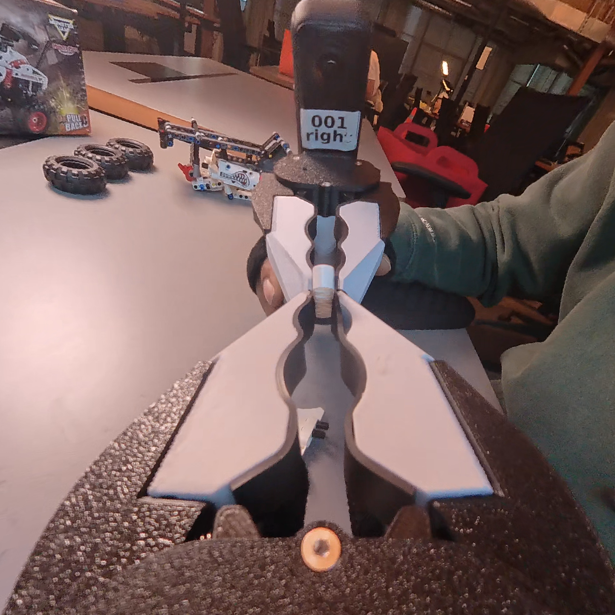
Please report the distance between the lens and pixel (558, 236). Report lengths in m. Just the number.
0.339
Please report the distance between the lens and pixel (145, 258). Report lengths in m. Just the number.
0.345
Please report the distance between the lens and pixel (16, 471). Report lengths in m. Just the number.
0.173
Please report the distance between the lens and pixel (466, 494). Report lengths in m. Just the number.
0.060
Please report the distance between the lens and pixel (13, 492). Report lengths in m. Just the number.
0.166
